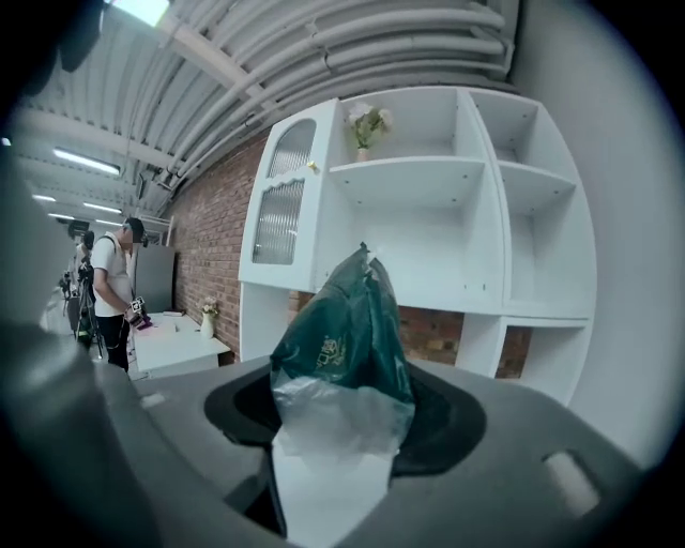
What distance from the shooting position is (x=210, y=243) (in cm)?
124.4

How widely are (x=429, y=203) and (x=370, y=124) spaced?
0.330 meters

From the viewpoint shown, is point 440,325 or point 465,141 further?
point 440,325

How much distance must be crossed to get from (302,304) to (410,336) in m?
0.519

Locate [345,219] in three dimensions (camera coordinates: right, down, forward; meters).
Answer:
(0.010, -0.176, 0.529)

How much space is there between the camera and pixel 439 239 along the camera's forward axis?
50.5 centimetres

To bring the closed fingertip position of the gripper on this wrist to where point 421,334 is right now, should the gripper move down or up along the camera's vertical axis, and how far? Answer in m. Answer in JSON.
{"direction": "down", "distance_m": 0.192}

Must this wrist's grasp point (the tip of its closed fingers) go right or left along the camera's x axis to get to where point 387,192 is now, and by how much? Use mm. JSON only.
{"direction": "right", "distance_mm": 153}

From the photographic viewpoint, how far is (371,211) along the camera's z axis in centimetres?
60.3

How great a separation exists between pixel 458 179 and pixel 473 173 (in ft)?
0.143

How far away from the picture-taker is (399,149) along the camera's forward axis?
1.822 feet

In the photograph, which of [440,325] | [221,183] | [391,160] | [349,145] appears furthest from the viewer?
[221,183]

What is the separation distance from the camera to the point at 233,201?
1.143 metres

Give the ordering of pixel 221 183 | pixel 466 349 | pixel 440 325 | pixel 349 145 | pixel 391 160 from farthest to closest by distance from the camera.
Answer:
1. pixel 221 183
2. pixel 440 325
3. pixel 349 145
4. pixel 466 349
5. pixel 391 160

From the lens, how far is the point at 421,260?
0.525 meters

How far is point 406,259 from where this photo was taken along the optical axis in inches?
21.48

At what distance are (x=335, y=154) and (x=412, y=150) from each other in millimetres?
359

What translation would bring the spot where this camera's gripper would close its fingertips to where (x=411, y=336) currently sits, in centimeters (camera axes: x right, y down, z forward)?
(28.1, 20.3, 47.8)

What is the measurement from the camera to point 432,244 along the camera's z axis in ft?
1.681

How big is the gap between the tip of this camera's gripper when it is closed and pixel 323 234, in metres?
0.345

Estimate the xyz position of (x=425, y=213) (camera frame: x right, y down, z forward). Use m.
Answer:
(0.301, -0.212, 0.527)

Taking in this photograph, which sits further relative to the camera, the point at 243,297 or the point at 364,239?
the point at 364,239

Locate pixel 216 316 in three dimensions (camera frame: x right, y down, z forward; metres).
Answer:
(-1.036, 0.366, 1.112)

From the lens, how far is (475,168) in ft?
0.928

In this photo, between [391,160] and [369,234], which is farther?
[369,234]

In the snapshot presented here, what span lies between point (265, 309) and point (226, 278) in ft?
2.480

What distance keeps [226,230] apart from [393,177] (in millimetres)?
1327
